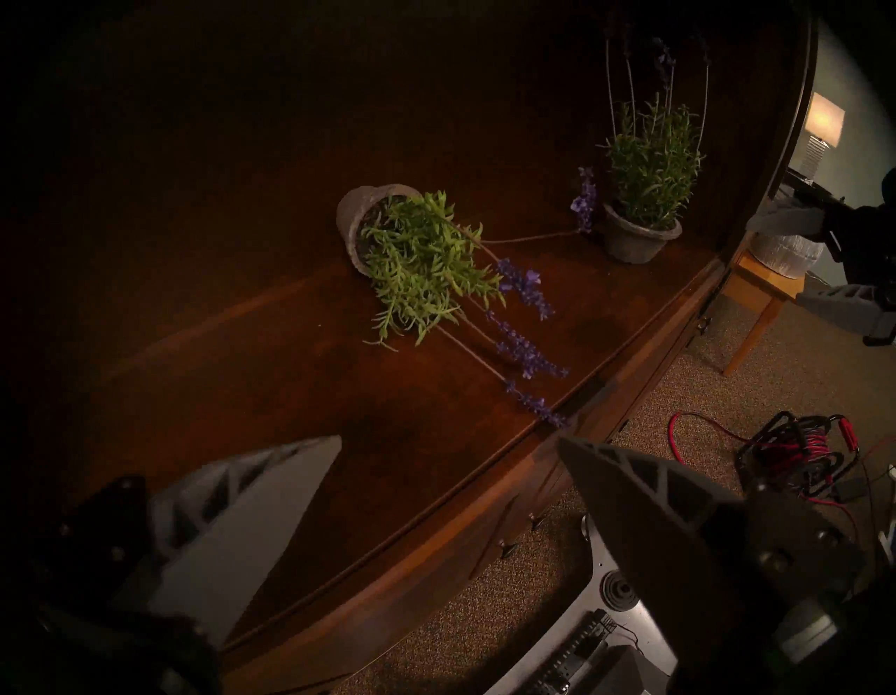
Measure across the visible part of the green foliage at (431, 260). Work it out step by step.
Real size: about 10.8 cm
Opposite edges: (421, 197), (441, 319)
Apparent size = sqrt((441 - 421)^2 + (319 - 197)^2) = 124 px
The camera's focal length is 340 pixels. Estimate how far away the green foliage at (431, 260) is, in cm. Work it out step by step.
Distance = focal length * real size / apparent size = 340 * 10.8 / 124 = 29.6 cm
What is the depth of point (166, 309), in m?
0.287
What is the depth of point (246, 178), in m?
0.275
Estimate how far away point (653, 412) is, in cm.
115.9
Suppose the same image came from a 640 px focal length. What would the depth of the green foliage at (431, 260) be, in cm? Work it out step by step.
Distance = focal length * real size / apparent size = 640 * 10.8 / 124 = 55.7 cm
